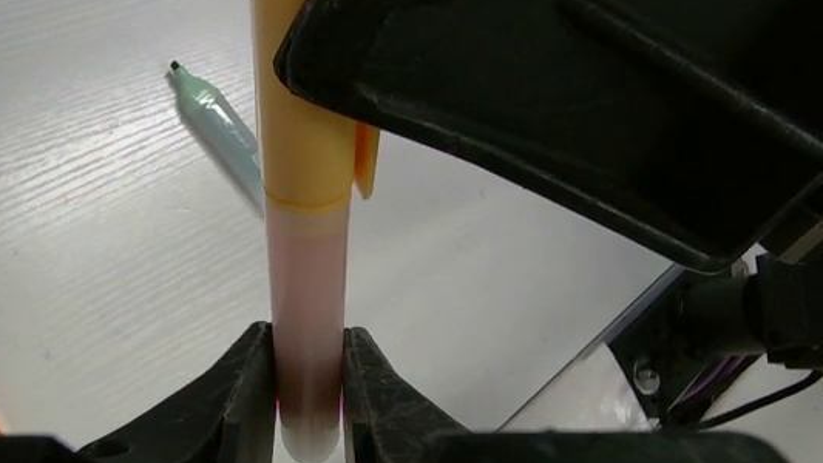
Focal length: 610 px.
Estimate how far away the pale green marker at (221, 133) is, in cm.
35.7
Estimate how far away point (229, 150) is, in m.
0.349
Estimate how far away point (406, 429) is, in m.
0.082
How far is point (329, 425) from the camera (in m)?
0.084
